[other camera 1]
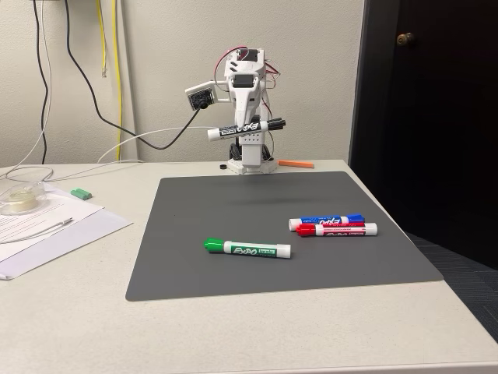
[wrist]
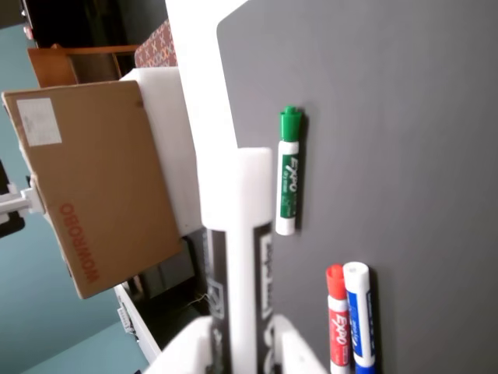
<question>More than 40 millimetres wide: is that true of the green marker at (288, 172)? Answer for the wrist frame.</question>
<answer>No.</answer>
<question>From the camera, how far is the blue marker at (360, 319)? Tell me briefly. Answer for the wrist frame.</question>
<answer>Looks like 217 millimetres.</answer>
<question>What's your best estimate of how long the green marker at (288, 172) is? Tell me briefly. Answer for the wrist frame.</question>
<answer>around 121 millimetres</answer>
